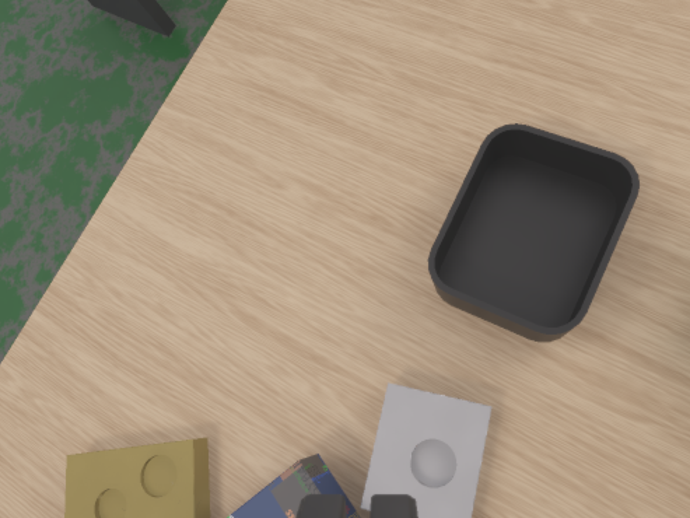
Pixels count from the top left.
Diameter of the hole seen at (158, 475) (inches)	1.0 in
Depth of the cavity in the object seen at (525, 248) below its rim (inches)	1.2 in
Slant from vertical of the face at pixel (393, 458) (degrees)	90 degrees
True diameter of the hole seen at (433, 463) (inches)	1.0 in
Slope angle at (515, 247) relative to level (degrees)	0 degrees
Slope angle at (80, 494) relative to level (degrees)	0 degrees
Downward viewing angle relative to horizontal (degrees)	66 degrees
